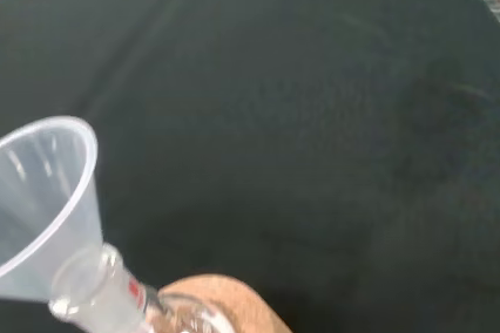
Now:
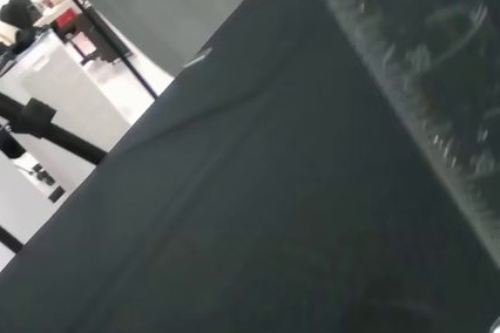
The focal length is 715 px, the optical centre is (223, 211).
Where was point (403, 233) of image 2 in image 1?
[465, 23]
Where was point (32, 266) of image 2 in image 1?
out of view
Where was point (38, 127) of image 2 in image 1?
out of view
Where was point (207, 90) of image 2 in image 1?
out of view
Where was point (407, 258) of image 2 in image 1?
[468, 46]
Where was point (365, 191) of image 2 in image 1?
out of view
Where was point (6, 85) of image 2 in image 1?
out of view
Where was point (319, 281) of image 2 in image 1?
[382, 55]
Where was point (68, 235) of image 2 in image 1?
out of view
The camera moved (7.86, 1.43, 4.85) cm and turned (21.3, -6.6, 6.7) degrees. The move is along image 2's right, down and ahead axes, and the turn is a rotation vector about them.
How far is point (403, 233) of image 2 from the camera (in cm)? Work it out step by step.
Match in image 1: (465, 23)
Lens distortion: small
Corrected for the turn = (465, 23) rotated by (-21.3, 6.6, -6.7) degrees = (543, 259)
Parallax in x = 543 - 403 = 140 px
Pixels from centre = 543 - 223 = 320 px
Depth = (focal length × move right - pixels from centre × move ahead) / parallax = (715 × 7.86 - 320 × 4.85) / 140 = (5619.9 - 1552) / 140 = 4067.9 / 140 = 29.1 cm
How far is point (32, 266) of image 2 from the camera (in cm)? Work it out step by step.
Match in image 1: out of view, so can't triangulate
Depth by eye ≈ 61.7 cm
